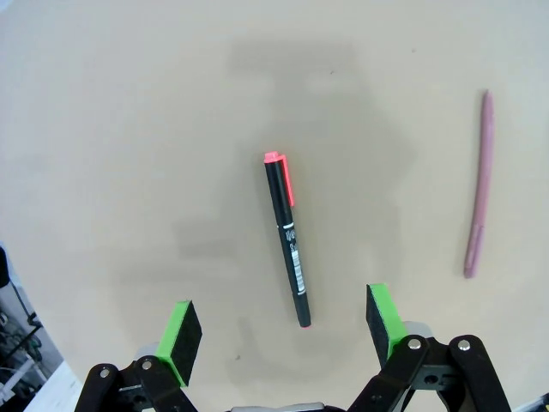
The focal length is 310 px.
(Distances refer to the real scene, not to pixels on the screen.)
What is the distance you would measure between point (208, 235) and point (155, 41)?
0.144 m

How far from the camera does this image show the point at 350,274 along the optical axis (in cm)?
22.1

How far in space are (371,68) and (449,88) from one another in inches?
2.24

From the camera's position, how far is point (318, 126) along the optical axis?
19.1cm

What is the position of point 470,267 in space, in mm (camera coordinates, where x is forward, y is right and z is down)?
(209, 153, 43)

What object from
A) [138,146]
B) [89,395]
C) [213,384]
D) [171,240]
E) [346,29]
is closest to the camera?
[89,395]

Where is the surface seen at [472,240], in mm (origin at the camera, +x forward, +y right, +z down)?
(203, 149, 21)

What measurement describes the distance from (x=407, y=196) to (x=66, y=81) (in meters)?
0.272

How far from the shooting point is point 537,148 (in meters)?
0.177

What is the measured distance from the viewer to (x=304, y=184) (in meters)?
0.204

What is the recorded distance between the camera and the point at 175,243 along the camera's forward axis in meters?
0.225

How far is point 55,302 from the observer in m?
0.264

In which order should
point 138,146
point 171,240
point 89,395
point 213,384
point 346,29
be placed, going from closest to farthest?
1. point 89,395
2. point 346,29
3. point 138,146
4. point 171,240
5. point 213,384

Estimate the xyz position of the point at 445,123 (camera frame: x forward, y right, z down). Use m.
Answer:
(0.182, 0.114, -0.060)

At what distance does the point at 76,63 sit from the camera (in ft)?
0.612

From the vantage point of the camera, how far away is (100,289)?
249mm

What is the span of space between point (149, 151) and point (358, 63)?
0.153 metres

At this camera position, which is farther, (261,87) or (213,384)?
(213,384)

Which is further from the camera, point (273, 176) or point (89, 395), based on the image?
point (273, 176)

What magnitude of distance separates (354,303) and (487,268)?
0.117 meters

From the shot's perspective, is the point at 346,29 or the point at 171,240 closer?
the point at 346,29

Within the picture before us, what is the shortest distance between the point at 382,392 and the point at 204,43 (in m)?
0.207

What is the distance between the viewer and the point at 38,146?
0.210m
